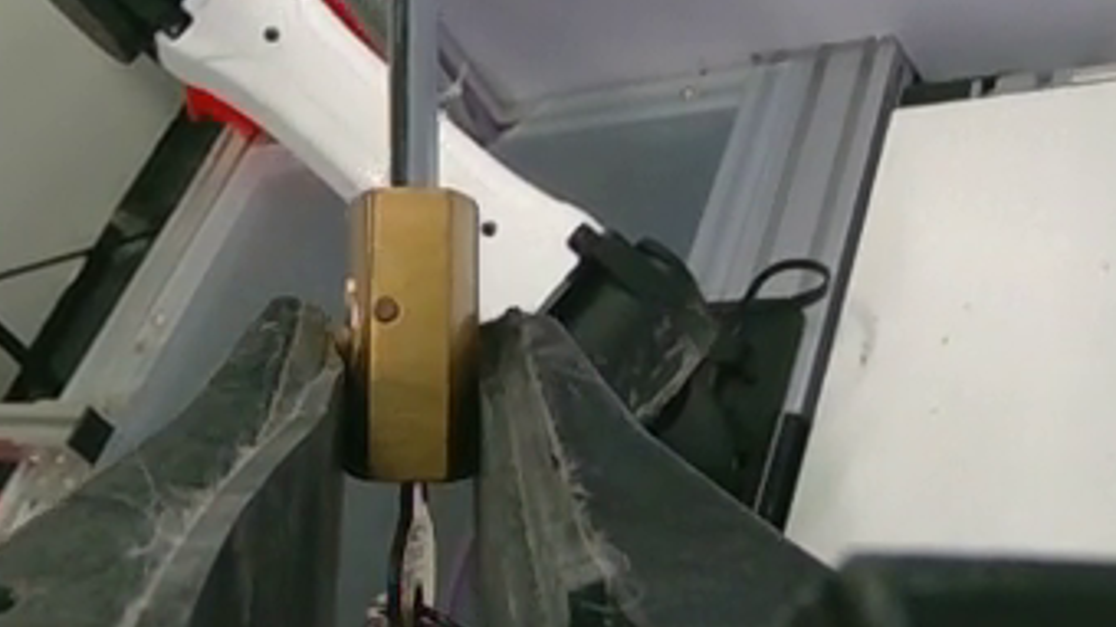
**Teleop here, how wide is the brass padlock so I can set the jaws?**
11 mm

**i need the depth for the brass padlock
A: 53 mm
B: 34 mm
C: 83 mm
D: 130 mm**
D: 130 mm

